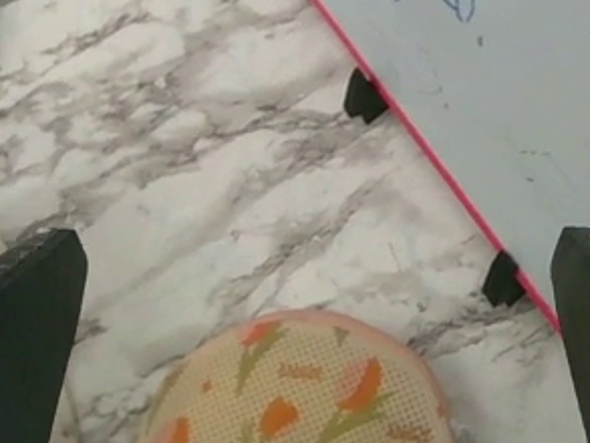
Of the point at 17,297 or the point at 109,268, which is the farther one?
the point at 109,268

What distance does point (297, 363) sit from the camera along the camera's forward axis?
46.1cm

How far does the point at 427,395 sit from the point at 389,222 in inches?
4.87

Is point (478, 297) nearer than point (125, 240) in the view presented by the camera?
Yes

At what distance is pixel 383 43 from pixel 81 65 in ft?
0.928

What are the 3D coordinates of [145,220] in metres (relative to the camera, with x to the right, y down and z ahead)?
(-0.100, -0.002, 0.601)

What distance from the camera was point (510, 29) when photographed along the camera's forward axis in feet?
1.313

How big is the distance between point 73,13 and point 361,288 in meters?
0.373

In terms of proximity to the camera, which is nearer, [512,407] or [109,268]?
[512,407]

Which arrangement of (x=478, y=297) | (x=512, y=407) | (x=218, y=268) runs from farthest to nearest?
1. (x=218, y=268)
2. (x=478, y=297)
3. (x=512, y=407)

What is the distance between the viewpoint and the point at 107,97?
0.663 metres

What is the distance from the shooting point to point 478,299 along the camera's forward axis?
1.572 feet

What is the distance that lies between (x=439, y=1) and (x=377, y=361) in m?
0.190

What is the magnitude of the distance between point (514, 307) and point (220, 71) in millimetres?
280

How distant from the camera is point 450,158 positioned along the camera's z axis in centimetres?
47.6

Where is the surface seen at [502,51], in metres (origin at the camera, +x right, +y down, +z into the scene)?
(0.100, -0.082, 0.409)

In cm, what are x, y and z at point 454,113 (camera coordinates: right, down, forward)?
(8.6, -5.8, 46.3)

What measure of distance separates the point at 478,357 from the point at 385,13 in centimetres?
20.3

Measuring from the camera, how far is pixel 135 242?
597 millimetres

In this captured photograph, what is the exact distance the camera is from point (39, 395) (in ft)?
0.439

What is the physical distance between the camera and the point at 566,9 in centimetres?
36.1

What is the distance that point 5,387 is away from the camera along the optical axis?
0.121m

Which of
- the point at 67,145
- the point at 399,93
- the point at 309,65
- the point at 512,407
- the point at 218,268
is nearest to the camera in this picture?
the point at 512,407
